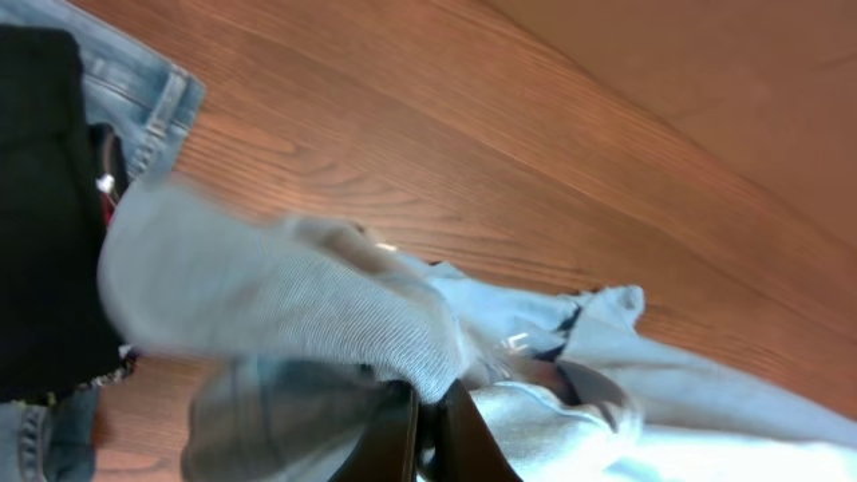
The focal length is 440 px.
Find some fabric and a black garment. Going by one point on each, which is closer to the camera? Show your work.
Fabric: at (143, 94), depth ≈ 29.7 cm
Black garment: at (60, 342), depth ≈ 24.4 cm
Depths: 24.4 < 29.7
Closer: black garment
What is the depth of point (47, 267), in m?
0.234
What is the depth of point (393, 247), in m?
0.436
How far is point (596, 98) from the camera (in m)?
0.572
